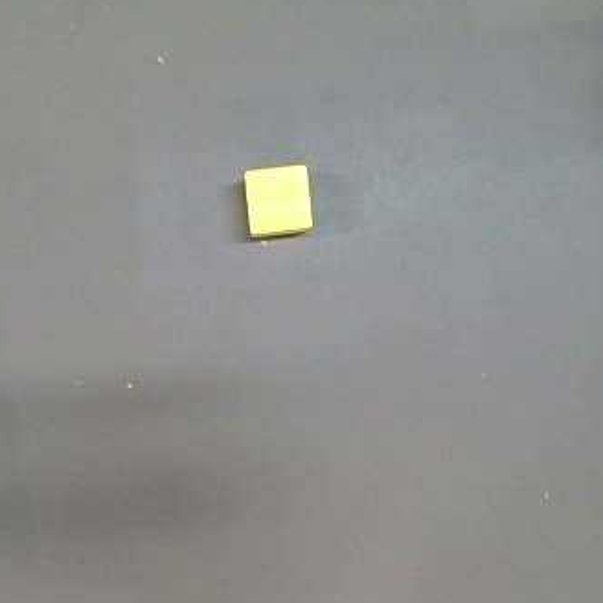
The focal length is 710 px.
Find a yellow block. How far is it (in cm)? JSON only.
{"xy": [276, 190], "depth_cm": 56.1}
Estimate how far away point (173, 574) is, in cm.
66.8
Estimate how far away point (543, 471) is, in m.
0.644
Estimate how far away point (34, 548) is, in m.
0.666
